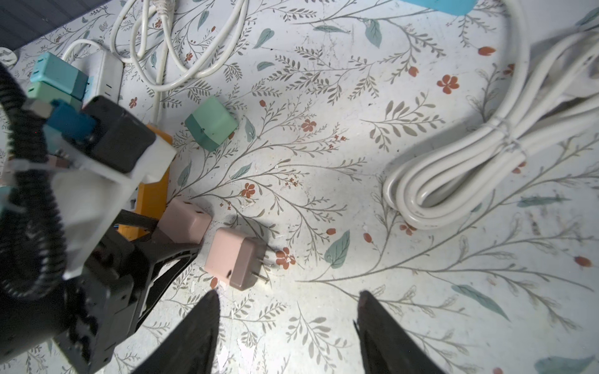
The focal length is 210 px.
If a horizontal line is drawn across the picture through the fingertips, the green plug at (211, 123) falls above it.
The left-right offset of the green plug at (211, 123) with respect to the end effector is 9 cm left.
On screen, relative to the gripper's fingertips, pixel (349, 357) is lower.
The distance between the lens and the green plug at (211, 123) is 23 cm.
